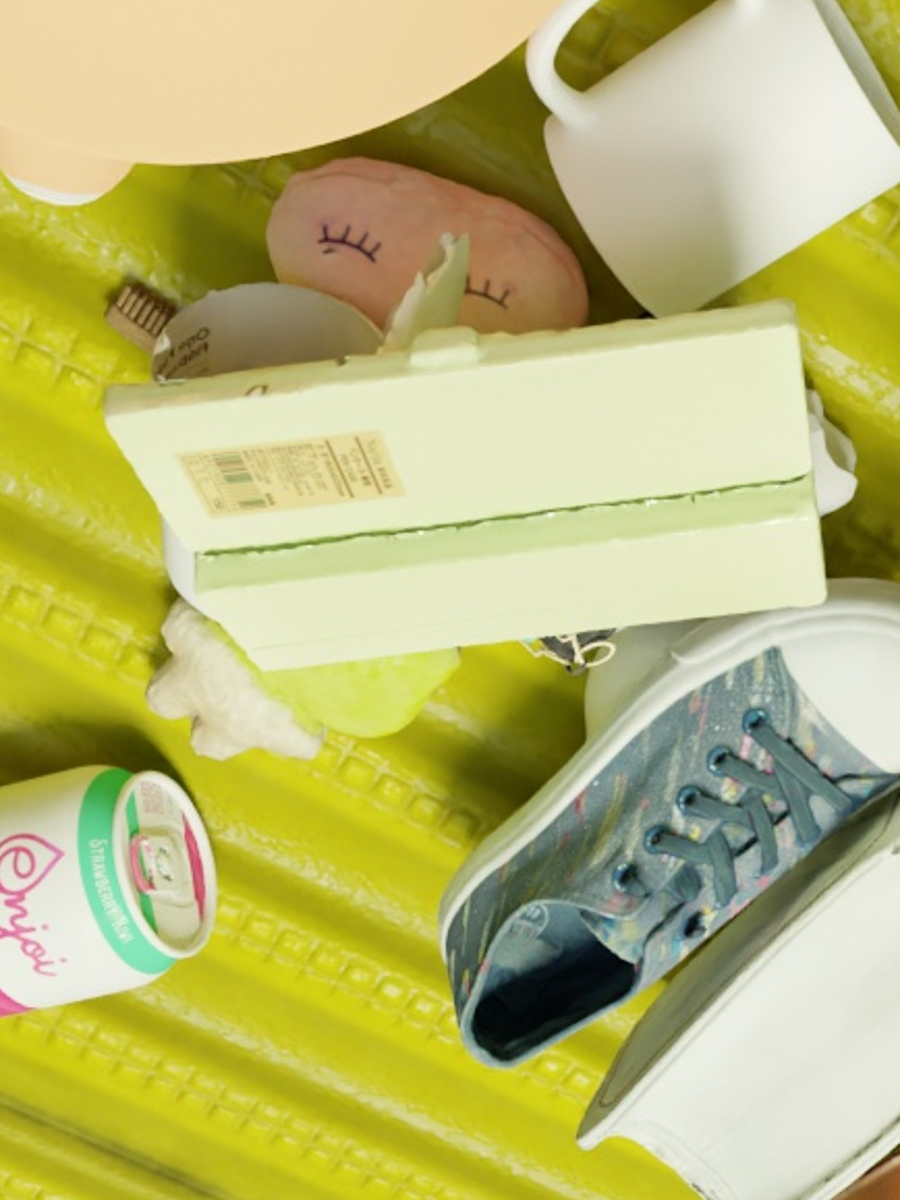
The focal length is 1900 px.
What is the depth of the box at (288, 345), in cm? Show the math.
Edges: (467, 239), (163, 555)
Real size ≈ 13.6 cm
Apparent size = √((467 - 163)² + (555 - 239)²) = 438 px
Depth = focal length × real size / apparent size = 1900 × 13.6 / 438 = 59.0 cm
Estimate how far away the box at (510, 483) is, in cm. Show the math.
Edges: (159, 519), (806, 442)
Real size ≈ 18.8 cm
Apparent size = √((806 - 159)² + (519 - 442)²) = 652 px
Depth = focal length × real size / apparent size = 1900 × 18.8 / 652 = 54.8 cm
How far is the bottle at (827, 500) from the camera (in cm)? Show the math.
Edges: (568, 668), (839, 427)
Real size ≈ 12.8 cm
Apparent size = √((839 - 568)² + (668 - 427)²) = 363 px
Depth = focal length × real size / apparent size = 1900 × 12.8 / 363 = 67.0 cm
